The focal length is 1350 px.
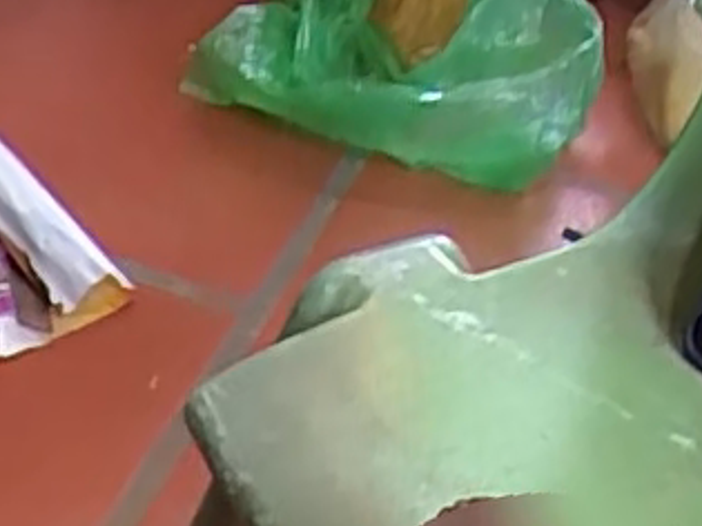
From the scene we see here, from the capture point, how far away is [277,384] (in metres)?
0.452

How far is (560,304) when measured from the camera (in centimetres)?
52.2

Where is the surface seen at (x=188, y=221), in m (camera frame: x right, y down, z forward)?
(-0.126, -0.032, 1.043)

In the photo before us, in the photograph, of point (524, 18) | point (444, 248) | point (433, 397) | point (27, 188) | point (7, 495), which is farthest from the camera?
point (524, 18)

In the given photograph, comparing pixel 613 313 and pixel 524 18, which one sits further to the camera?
pixel 524 18

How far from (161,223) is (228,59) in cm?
13.9

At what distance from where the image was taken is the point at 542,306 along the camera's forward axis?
51.6 cm

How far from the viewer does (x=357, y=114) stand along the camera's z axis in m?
1.004

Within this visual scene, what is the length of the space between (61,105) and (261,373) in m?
0.672

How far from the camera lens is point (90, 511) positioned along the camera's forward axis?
75.3 cm

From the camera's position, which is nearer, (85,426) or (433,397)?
(433,397)

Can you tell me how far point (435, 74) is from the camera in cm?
102.7

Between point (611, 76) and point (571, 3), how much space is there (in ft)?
0.552

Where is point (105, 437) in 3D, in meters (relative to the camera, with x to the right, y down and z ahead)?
(-0.143, 0.102, 0.785)

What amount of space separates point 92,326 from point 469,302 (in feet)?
1.315

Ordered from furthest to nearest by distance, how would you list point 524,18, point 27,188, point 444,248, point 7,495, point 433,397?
point 524,18, point 27,188, point 7,495, point 444,248, point 433,397

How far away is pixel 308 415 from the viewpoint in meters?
0.442

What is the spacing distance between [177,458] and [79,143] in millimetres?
354

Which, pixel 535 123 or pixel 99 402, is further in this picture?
pixel 535 123

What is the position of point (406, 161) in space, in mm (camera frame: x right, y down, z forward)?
(41, -75, 1002)

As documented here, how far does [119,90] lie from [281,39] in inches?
5.33

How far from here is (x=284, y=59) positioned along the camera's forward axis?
3.469 ft

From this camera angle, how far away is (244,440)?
1.419 feet
